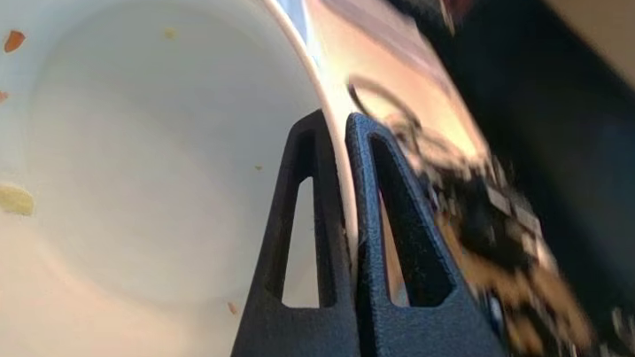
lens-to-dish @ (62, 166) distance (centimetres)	17.1
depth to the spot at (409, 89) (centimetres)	89.0
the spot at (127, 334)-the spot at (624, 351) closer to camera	spot at (127, 334)
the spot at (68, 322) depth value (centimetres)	16.8
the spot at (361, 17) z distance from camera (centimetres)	99.9
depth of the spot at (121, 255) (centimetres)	17.7
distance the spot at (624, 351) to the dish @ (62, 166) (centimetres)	63.4
